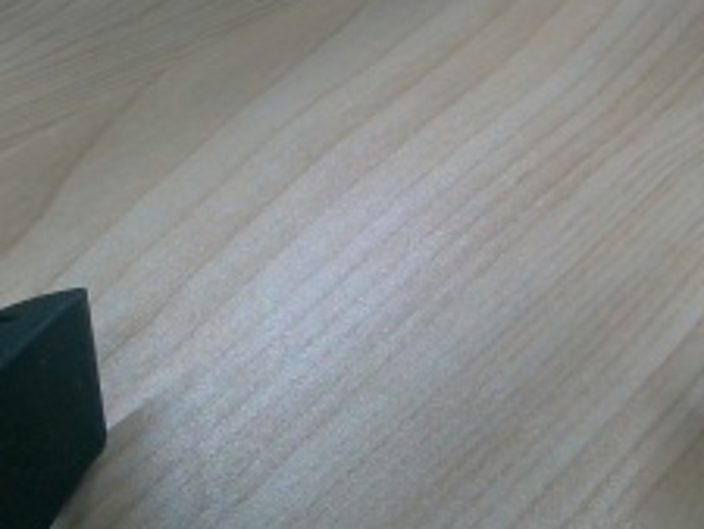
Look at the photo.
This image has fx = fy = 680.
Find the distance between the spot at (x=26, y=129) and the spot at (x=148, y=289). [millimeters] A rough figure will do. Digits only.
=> 43
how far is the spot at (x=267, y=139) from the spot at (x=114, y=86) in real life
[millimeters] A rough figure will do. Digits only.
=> 32
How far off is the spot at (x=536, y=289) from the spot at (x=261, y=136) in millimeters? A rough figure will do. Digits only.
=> 52
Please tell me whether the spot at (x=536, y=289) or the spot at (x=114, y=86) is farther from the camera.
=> spot at (x=114, y=86)
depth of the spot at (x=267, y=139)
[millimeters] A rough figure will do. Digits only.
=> 114
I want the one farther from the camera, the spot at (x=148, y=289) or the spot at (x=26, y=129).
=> spot at (x=26, y=129)
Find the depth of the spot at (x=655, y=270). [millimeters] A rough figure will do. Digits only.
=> 97
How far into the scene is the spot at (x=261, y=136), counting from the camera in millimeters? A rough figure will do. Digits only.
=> 114
